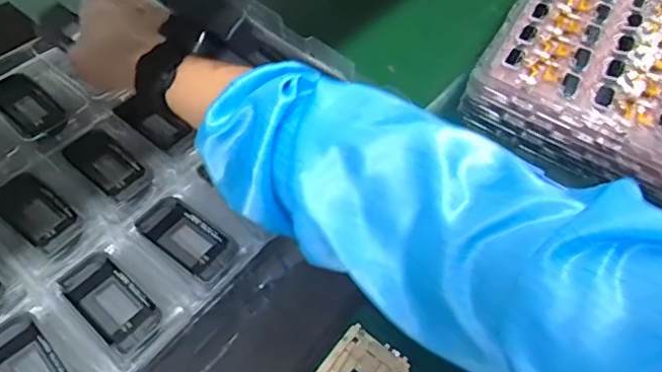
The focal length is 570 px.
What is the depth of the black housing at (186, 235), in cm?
42.0
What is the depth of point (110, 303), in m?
0.358
